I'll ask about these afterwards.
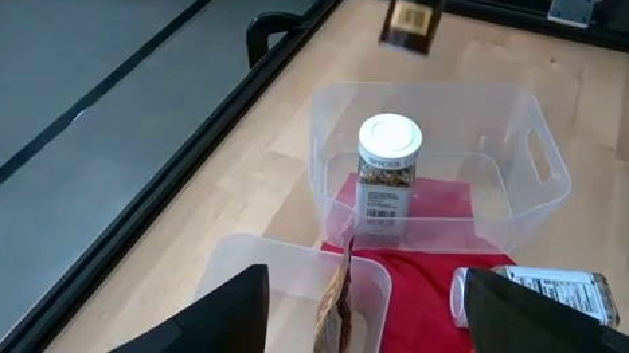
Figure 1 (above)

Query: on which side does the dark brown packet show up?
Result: right
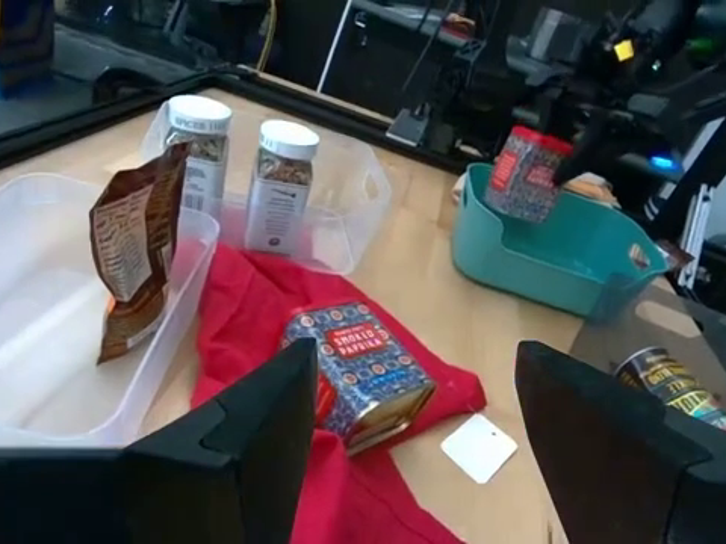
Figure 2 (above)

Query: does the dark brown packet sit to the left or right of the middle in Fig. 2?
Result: left
